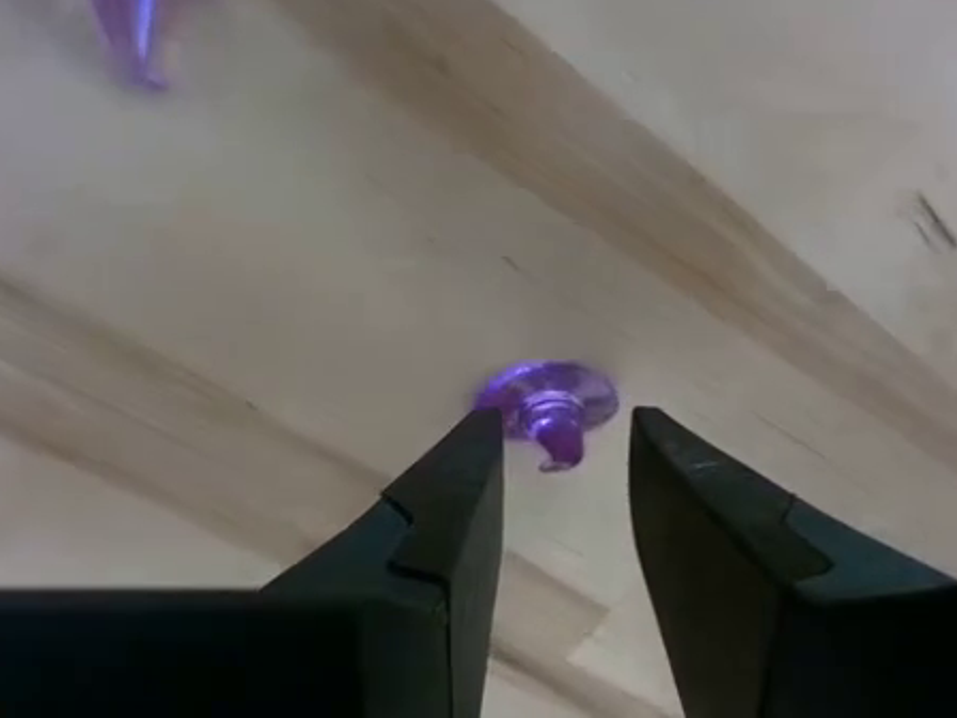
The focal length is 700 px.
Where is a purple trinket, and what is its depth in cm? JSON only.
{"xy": [554, 396], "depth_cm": 11.8}
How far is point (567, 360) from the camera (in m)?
0.116
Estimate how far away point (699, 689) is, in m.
0.079
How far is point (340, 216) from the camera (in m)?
0.105
